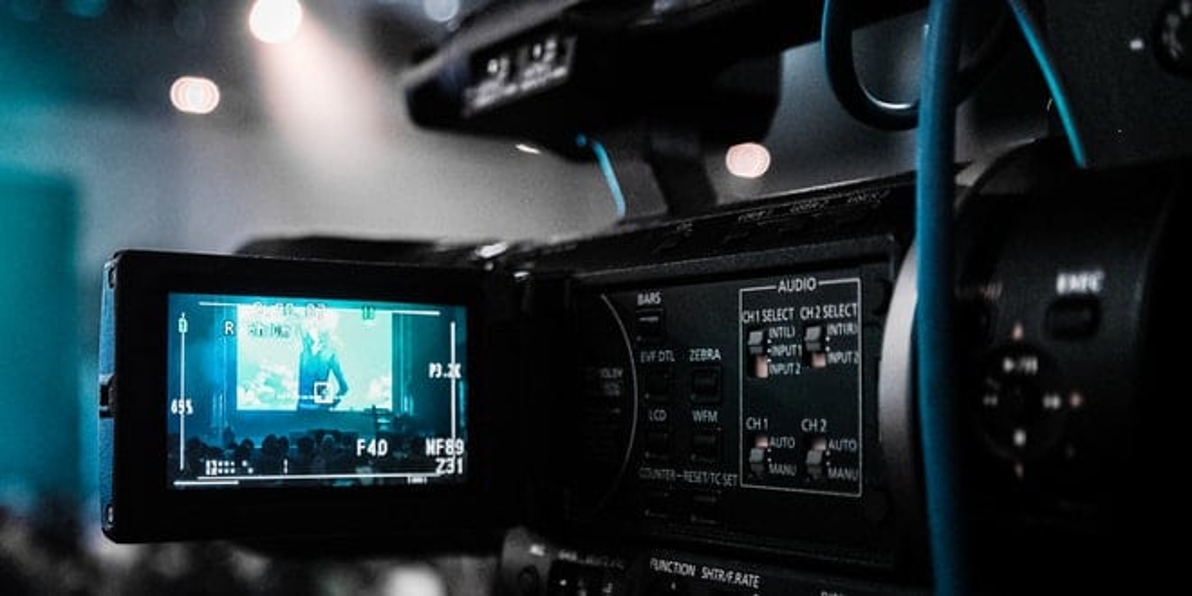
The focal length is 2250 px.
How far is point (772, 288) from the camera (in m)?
0.504
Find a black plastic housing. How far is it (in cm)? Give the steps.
Position in the image: (291, 504)
Edge pixels: (100, 392), (515, 436)
Span in pixels = √((515 - 100)² + (436 - 392)²) = 417 px
Real span ≈ 9.8 cm
Distance from the camera = focal length × real span / span in pixels = 2250 × 9.8 / 417 = 52.9 cm
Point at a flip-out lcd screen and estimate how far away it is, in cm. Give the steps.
Position in the image: (315, 391)
Edge pixels: (167, 391), (466, 394)
Span in pixels = √((466 - 167)² + (394 - 391)²) = 299 px
Real span ≈ 7.2 cm
Distance from the camera = focal length × real span / span in pixels = 2250 × 7.2 / 299 = 54.2 cm
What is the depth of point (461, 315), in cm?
55.9
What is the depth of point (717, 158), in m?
0.646
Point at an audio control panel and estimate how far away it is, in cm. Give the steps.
Position in the image: (741, 409)
Edge pixels: (582, 376), (875, 434)
Span in pixels = √((875 - 582)² + (434 - 376)²) = 299 px
Real span ≈ 6.8 cm
Distance from the camera = focal length × real span / span in pixels = 2250 × 6.8 / 299 = 51.2 cm
